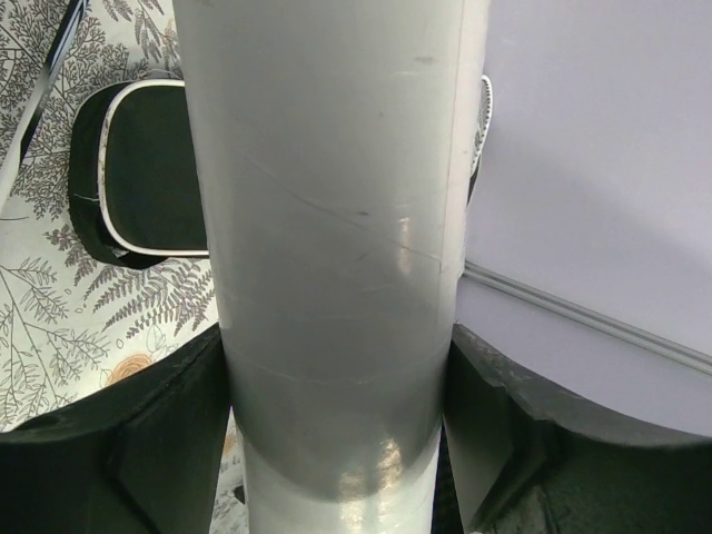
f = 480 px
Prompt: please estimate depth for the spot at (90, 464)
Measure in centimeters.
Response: That's 6.0 cm.

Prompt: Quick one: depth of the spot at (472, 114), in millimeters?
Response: Close to 92 mm.

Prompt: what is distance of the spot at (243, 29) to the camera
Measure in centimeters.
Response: 7.5 cm, roughly.

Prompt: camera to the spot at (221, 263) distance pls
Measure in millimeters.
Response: 101 mm or so.

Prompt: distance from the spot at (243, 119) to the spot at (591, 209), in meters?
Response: roughly 0.815 m

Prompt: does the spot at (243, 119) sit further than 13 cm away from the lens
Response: Nope

